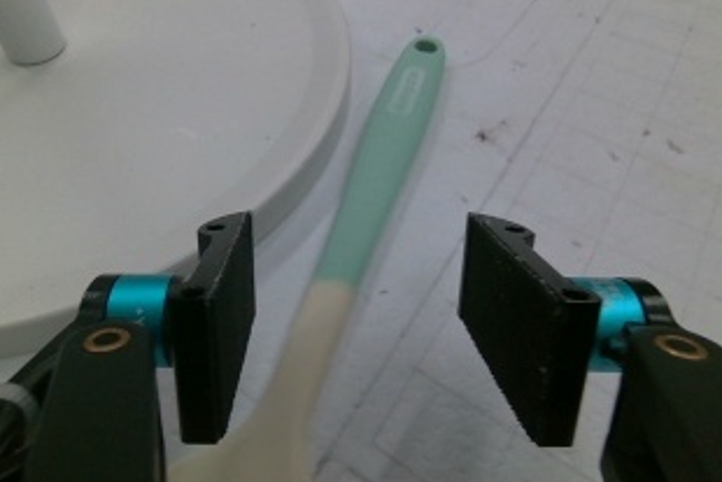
gripper opening for the pale green utensil handle: 1.6 cm
foreground pick, the pale mint-green spatula vs the pale green utensil handle: the pale mint-green spatula
real distance the pale green utensil handle at (x=397, y=124) to the pale mint-green spatula at (x=250, y=471): 10.5 cm
